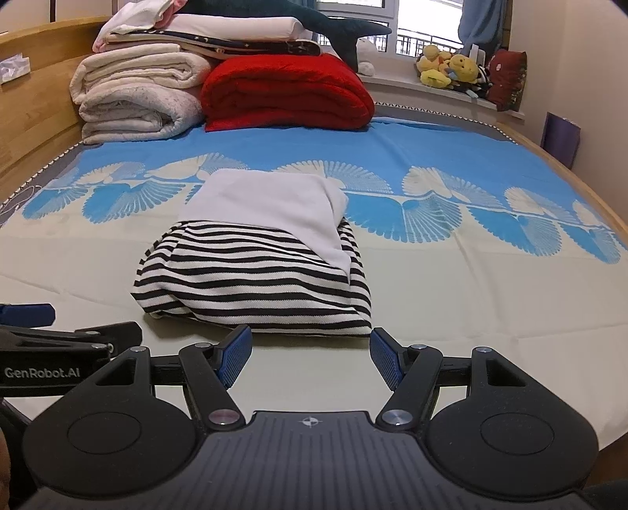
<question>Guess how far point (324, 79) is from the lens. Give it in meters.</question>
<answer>0.780 meters.</answer>
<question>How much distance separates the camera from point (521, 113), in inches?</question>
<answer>Depth: 45.4 inches.</answer>
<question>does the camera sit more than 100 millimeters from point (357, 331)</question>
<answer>yes</answer>
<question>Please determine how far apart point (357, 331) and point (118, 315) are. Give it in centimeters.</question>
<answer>Around 30.5 centimeters, point to point.</answer>
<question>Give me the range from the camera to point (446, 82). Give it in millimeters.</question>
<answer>It's about 1173 millimeters away.</answer>
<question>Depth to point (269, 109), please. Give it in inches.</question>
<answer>That's 34.3 inches.</answer>
